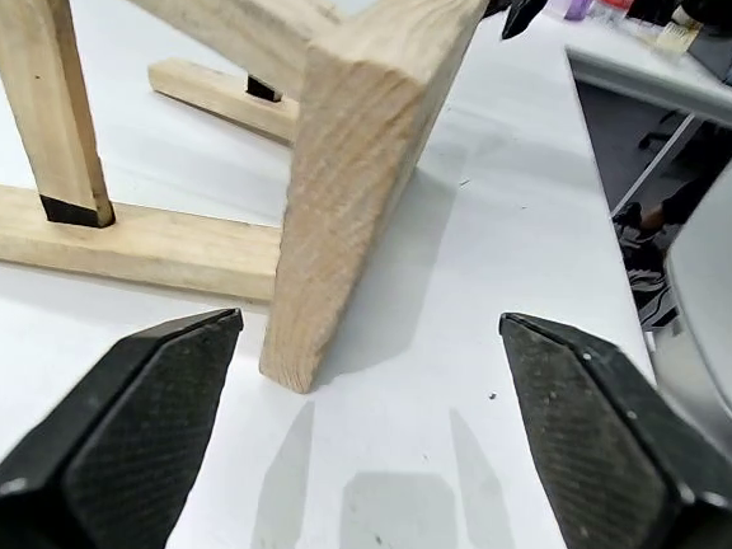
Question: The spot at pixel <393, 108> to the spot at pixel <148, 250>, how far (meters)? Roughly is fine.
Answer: 0.14 meters

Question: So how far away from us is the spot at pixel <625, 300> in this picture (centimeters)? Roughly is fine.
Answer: 27 centimeters

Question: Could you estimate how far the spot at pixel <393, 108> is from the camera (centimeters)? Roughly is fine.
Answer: 9 centimeters

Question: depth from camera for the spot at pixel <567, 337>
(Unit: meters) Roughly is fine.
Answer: 0.07 meters

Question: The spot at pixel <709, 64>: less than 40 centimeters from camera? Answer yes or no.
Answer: no

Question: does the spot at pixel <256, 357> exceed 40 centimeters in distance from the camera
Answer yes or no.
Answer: no

